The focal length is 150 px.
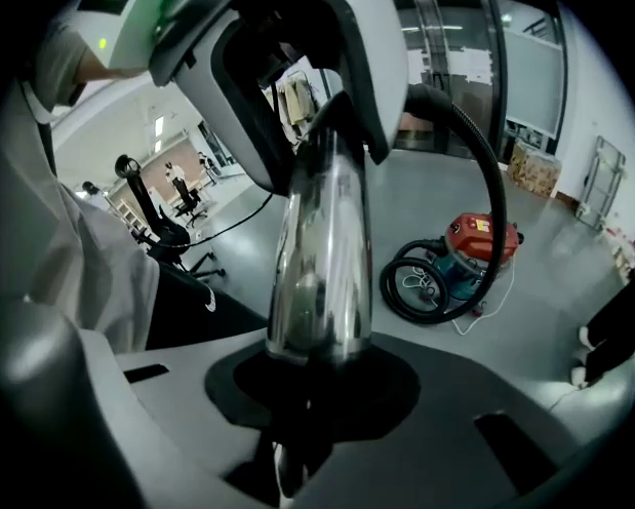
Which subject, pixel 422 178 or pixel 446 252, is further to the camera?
pixel 422 178

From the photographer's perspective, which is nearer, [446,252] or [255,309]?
[446,252]

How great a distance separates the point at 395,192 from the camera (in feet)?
4.545

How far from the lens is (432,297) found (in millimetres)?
672

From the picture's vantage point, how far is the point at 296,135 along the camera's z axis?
237.7 centimetres

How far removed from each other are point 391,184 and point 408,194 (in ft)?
0.873

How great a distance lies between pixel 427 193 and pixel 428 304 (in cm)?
111.9

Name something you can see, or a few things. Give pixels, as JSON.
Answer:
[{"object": "wand", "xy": [321, 260]}, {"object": "hose", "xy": [482, 138]}]

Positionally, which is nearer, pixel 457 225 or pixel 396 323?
pixel 457 225

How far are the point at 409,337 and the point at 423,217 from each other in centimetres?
92.5

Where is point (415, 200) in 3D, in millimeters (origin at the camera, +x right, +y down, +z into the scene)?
(901, -487, 1237)

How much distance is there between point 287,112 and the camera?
1.903 metres

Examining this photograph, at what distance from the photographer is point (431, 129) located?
5.138ft

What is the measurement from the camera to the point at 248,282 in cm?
113.3

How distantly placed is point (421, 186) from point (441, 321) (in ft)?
4.547

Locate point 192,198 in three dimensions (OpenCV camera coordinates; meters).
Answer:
(-2.852, -1.262, 2.839)

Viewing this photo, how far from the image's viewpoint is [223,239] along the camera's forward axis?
165.4cm

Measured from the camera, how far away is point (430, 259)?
823 millimetres
